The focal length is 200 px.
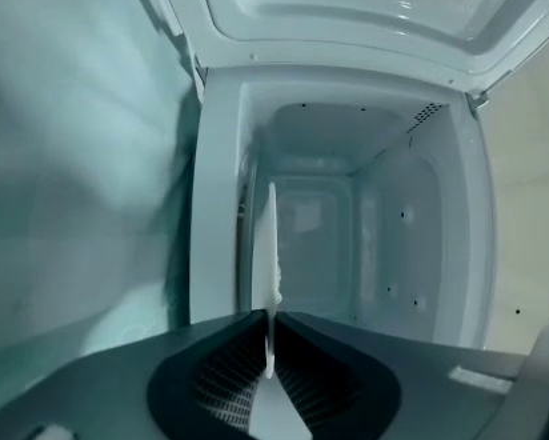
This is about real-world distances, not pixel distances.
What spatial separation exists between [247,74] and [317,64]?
45 mm

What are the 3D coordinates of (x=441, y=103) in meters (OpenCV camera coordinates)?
(0.128, -0.088, 0.113)

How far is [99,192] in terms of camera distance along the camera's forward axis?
0.07 m

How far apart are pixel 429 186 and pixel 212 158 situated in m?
0.19

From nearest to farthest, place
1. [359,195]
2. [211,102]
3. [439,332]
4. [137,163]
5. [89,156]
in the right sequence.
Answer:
1. [89,156]
2. [137,163]
3. [211,102]
4. [439,332]
5. [359,195]

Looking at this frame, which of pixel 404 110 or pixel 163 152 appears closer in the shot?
pixel 163 152

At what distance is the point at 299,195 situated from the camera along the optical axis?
351 millimetres

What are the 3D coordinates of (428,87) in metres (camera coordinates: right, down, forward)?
(0.113, -0.096, 0.109)

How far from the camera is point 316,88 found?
0.12 meters

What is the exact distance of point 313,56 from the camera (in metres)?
0.10

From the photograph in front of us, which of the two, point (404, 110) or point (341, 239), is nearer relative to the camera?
point (404, 110)

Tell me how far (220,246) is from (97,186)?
0.07 meters

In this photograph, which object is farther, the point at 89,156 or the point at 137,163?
the point at 137,163

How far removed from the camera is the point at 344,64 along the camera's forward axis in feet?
0.34

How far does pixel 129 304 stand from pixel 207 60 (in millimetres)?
148

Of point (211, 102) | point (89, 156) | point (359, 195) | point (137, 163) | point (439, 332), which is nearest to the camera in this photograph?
point (89, 156)

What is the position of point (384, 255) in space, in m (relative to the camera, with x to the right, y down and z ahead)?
(0.159, 0.052, 0.268)

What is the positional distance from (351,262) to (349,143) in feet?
0.69

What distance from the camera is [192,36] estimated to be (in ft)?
0.28

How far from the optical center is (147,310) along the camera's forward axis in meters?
0.10

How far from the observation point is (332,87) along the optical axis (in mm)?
117

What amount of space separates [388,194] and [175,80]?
0.874 feet

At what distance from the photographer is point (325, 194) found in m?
0.35
